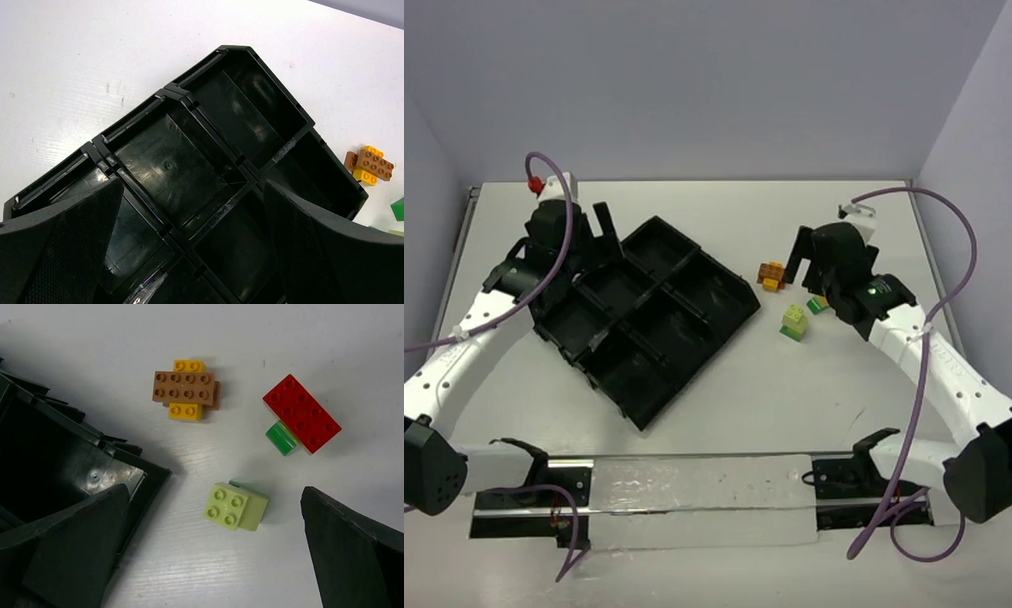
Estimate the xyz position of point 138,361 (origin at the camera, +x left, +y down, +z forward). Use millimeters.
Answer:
(76, -113, 367)

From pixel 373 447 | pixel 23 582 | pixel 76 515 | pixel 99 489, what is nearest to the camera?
pixel 23 582

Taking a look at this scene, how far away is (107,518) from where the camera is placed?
130mm

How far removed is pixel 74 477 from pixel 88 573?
0.957 ft

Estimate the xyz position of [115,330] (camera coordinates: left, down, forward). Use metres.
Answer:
(0.105, -0.153, 0.377)

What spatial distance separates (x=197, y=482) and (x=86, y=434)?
0.125m

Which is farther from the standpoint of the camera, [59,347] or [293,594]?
[59,347]

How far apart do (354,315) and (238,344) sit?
12.6cm

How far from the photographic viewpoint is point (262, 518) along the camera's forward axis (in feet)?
1.052

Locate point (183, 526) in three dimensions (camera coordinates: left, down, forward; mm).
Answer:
(20, 79, 344)

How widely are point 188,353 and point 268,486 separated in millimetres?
176

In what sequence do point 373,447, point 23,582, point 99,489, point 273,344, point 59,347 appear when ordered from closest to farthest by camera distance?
point 23,582
point 373,447
point 273,344
point 99,489
point 59,347

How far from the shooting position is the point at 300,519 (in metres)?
0.311

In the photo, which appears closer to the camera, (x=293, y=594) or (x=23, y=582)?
(x=23, y=582)

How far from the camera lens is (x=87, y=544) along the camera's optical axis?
11.2cm

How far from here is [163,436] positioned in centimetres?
35.6

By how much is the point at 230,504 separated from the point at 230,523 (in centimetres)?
1.6

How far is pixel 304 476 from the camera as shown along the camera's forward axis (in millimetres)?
311

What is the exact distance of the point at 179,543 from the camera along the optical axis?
34.4 centimetres

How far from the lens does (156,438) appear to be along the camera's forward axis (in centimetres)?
35.8

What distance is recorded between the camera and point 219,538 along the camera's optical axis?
13.08 inches

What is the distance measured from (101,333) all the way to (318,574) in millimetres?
371

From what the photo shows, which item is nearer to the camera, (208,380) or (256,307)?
(208,380)
